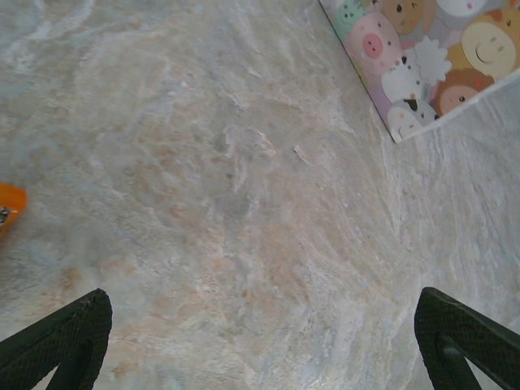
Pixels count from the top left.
Relative to the gripper, the orange-red packet located at 13,198 is on the left.
The remaining forward travel before the fingers are even with the orange-red packet located at 13,198 is 9.1 centimeters.
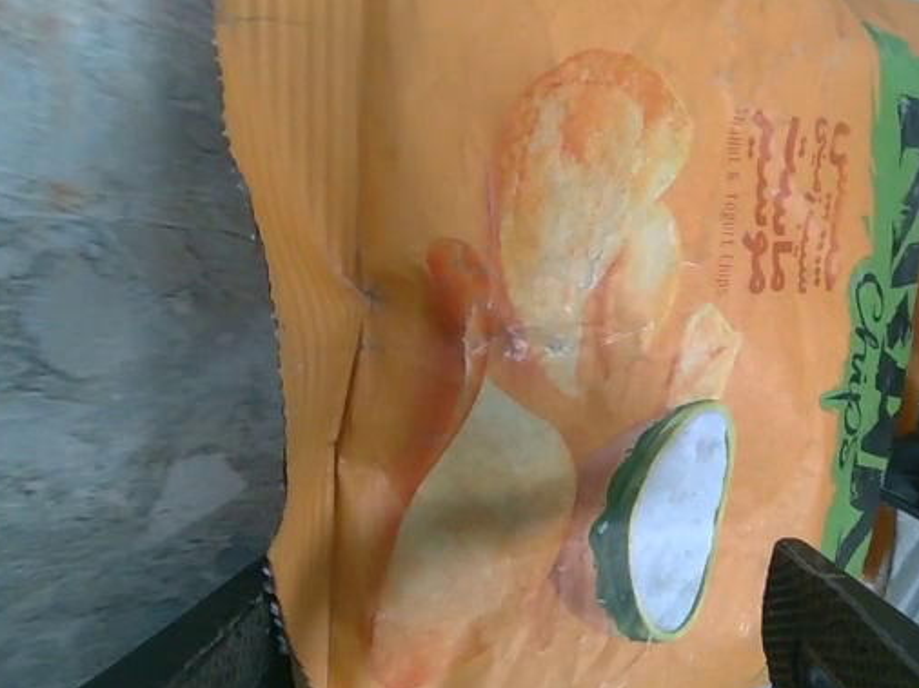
The remaining forward travel before the fingers are even with the bag located at 600,173 is 2.0 centimeters.
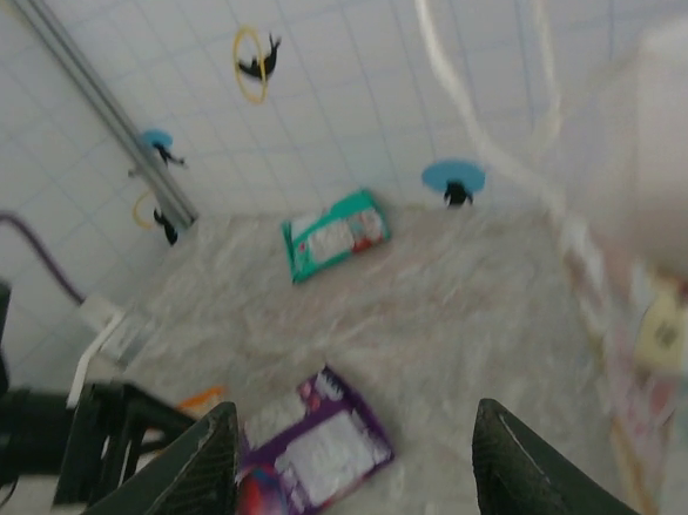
The remaining forward travel before the fingers are even with the purple packet located at 321,438 is 22.2 centimeters.
